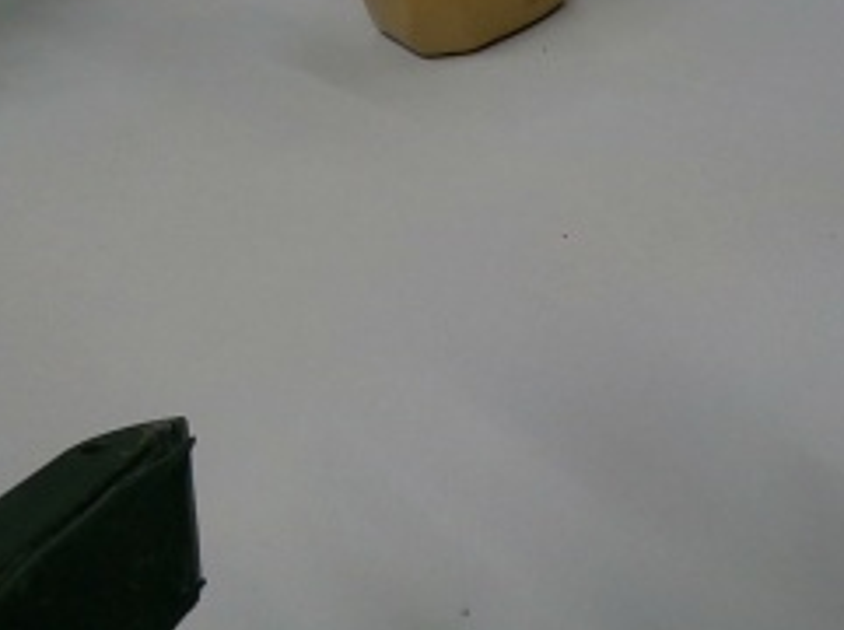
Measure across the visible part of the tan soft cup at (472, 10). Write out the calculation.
Physical size: about 7.3 cm
Endpoints: (369, 10), (555, 10)
Size in the image = 555 - 369 = 186 px
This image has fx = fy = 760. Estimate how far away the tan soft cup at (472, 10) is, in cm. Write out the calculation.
Depth = focal length * physical size / size in the image = 760 * 7.3 / 186 = 29.8 cm
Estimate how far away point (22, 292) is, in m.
0.247
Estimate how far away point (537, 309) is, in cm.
19.6
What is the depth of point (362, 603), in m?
0.153
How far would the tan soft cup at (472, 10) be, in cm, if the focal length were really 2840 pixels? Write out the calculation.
Depth = focal length * physical size / size in the image = 2840 * 7.3 / 186 = 111.5 cm
